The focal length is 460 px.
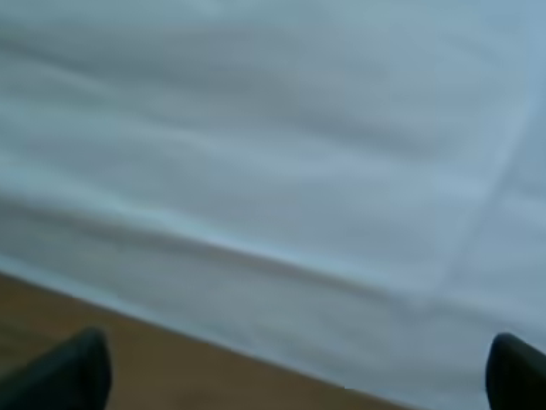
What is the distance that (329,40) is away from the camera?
0.457 m

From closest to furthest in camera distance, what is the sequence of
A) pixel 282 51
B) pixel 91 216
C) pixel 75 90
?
pixel 282 51
pixel 75 90
pixel 91 216

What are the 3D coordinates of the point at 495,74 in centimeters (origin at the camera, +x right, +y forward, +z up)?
(22.2, 44.4, 13.0)

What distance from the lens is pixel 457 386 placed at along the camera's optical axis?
644 mm

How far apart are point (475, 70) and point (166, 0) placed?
12.69 inches

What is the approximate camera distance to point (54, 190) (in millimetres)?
604

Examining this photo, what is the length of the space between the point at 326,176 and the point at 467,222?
6.67 inches

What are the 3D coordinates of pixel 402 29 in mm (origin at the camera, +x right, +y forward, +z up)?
(127, 440, 172)

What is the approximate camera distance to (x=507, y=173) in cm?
48.7

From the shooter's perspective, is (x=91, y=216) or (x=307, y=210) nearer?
(x=307, y=210)

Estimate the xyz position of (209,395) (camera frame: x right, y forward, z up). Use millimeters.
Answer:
(-83, 617, -251)

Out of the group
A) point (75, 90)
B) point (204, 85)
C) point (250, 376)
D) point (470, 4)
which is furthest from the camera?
point (250, 376)

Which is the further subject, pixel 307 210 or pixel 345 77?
pixel 307 210

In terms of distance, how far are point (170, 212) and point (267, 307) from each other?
18.3cm

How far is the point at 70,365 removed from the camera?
0.087 m

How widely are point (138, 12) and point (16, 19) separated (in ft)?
0.484

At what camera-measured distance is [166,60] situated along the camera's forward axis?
500mm

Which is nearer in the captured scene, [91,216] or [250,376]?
[91,216]

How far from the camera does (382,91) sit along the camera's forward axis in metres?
0.471

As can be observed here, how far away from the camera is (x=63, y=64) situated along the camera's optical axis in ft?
1.730

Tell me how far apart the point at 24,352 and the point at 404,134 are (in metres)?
0.541

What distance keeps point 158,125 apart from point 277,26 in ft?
0.594

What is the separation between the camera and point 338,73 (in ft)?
1.545
